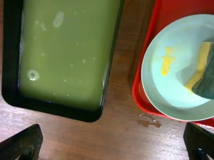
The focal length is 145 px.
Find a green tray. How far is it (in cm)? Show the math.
Position in the image: (10, 66)
Edges: (2, 58), (112, 61)
Size in pixels = √((112 - 2)² + (61 - 58)²) = 110 px
Physical size ≈ 18.9 cm
Depth = focal length × physical size / size in pixels = 145 × 18.9 / 110 = 24.9 cm
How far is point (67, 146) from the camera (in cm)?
32.1
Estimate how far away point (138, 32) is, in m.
0.26
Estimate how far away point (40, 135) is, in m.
0.10
